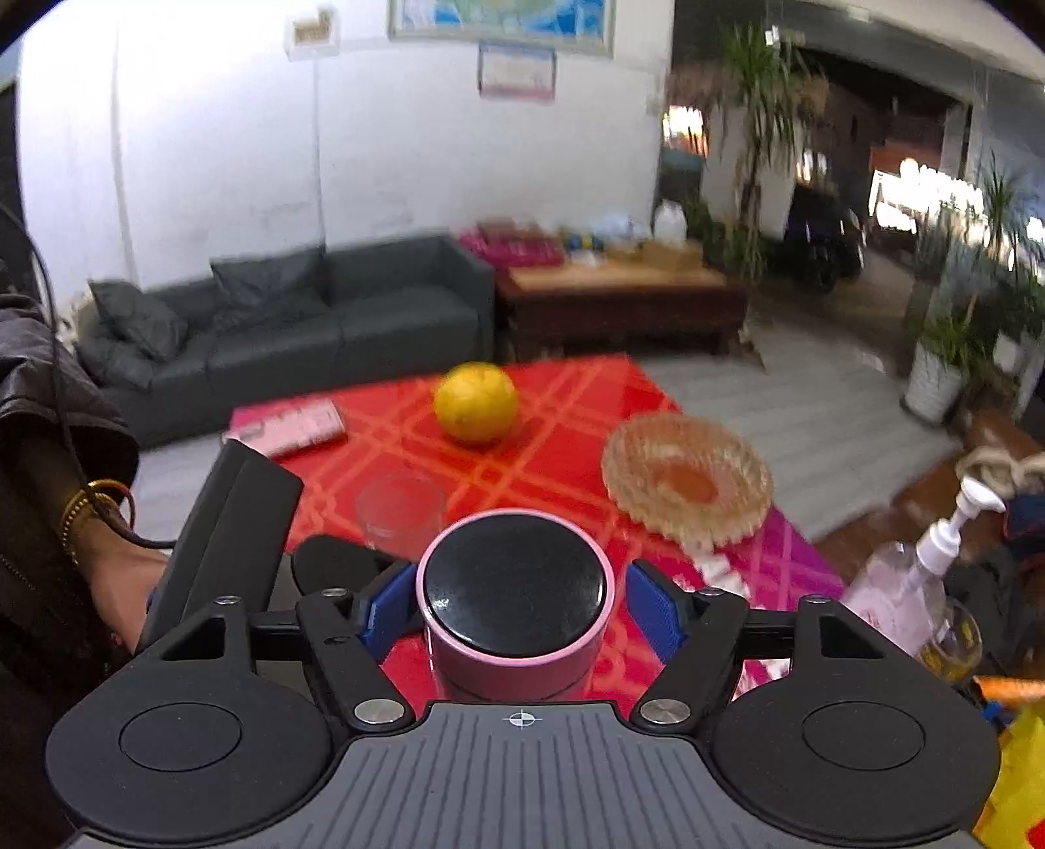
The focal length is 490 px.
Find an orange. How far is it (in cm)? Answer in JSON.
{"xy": [475, 402], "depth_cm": 55.2}
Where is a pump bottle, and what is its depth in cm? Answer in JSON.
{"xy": [915, 582], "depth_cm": 24.7}
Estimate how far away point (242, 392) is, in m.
1.66
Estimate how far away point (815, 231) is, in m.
2.76
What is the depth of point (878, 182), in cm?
230.4
